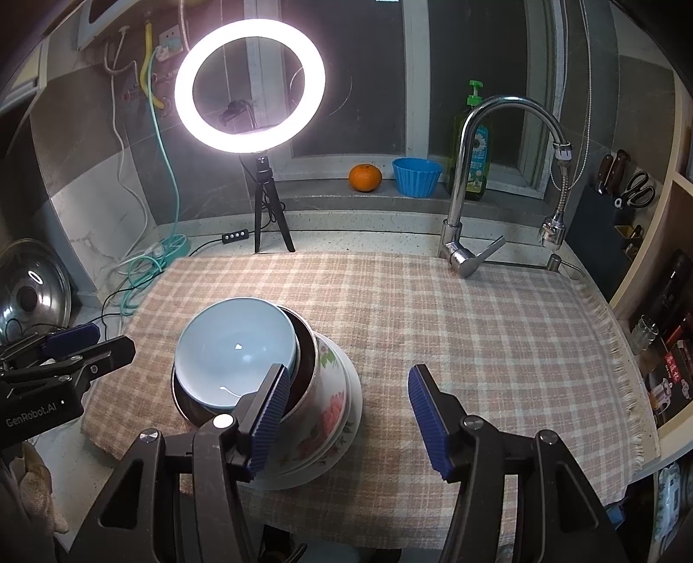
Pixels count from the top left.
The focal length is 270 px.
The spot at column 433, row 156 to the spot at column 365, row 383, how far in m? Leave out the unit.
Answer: 0.574
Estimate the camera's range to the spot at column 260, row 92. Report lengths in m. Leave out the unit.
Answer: 0.481
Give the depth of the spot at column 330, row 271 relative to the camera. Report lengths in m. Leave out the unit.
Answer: 0.456
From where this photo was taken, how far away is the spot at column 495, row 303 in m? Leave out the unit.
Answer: 0.387
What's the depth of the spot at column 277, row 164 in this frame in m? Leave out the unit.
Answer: 0.633
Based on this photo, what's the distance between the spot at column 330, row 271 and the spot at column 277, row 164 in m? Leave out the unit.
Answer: 0.396
